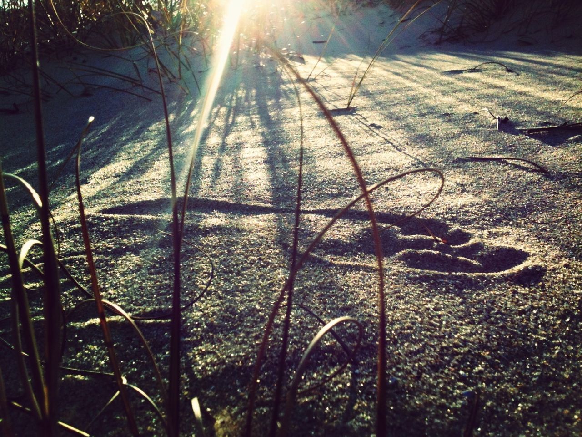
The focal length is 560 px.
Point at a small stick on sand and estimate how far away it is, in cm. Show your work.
Pixel: (508, 159)
Edge pixels: (467, 156), (549, 171)
Size in pixels = sqrt((549 - 467)**2 + (171 - 156)**2) = 83 px
True size ~ 5.9 cm
Distance from the camera = focal length * true size / size in pixels = 560 * 5.9 / 83 = 39.8 cm
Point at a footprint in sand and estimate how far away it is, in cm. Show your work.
Pixel: (395, 244)
Edge pixels: (105, 209), (545, 268)
Size in pixels = sqrt((545 - 105)**2 + (268 - 209)**2) = 444 px
True size ~ 26.2 cm
Distance from the camera = focal length * true size / size in pixels = 560 * 26.2 / 444 = 33.0 cm
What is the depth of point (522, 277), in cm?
29.9
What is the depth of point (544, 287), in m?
0.291
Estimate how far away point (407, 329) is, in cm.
27.2
